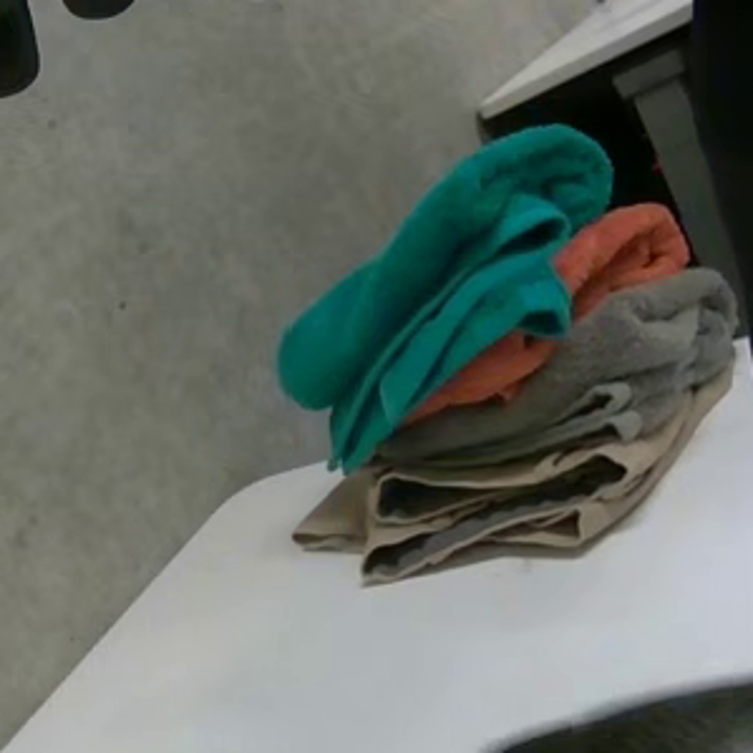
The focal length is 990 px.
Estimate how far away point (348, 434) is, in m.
0.619
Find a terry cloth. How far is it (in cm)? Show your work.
Location: (560, 515)
Edge pixels: (379, 583), (684, 446)
Span in the image = √((684 - 379)² + (583 - 446)²) = 334 px
Real span ≈ 20.2 cm
Distance = focal length × real span / span in the image = 990 × 20.2 / 334 = 59.9 cm
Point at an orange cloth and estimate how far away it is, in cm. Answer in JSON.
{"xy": [633, 248], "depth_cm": 59.6}
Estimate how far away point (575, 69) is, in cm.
161.7
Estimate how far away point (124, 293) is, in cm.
92.9
